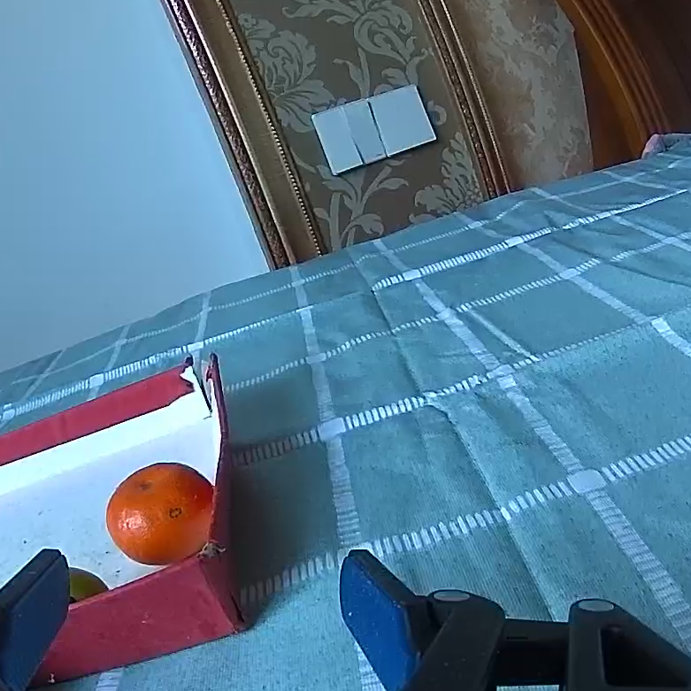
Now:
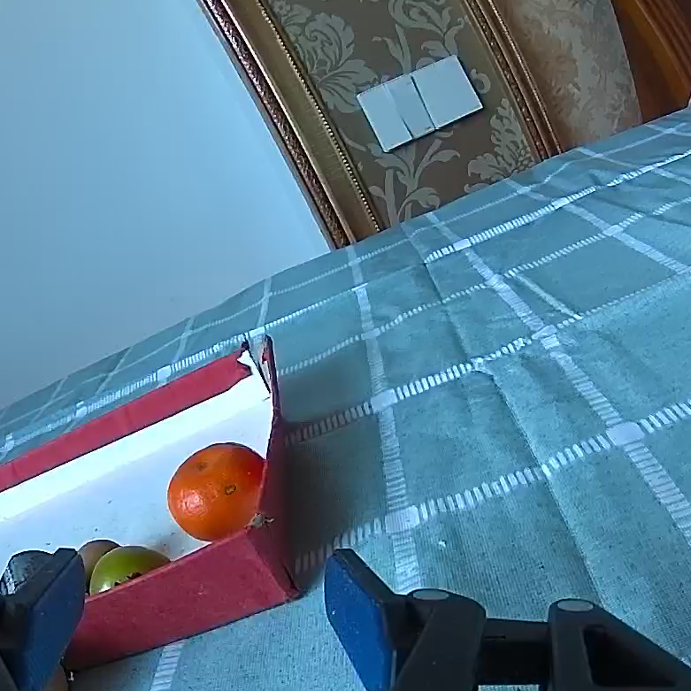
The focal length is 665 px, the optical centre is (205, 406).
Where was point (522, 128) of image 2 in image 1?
[473, 163]
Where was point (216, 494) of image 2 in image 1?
[161, 516]
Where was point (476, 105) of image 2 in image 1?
[429, 136]
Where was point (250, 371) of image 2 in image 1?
[192, 388]
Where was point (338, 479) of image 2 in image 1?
[285, 507]
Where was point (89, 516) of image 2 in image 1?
[19, 526]
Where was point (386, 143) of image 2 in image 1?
[335, 166]
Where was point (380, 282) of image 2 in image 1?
[325, 306]
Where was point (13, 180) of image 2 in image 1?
out of view
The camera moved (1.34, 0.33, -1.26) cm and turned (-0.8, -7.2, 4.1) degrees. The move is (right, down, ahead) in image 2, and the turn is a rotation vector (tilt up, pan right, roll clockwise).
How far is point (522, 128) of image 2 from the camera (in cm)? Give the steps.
In image 1: (473, 163)
Lens distortion: too large to triangulate
Estimated depth ≈ 83.8 cm
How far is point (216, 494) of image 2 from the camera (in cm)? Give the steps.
In image 1: (161, 516)
Lens distortion: small
With the camera's turn undone = (161, 516) rotated by (0.8, 7.2, -4.1) degrees = (252, 506)
Disparity in x = 252 − 216 = 36 px
Pixels from centre = 252 − 205 = 47 px
Depth = (focal length × move right − pixels from centre × move ahead) / disparity = (665 × 1.34 − 47 × (-1.26)) / 36 = (891.1 − (-59.22)) / 36 = 950.32 / 36 = 26.4 cm
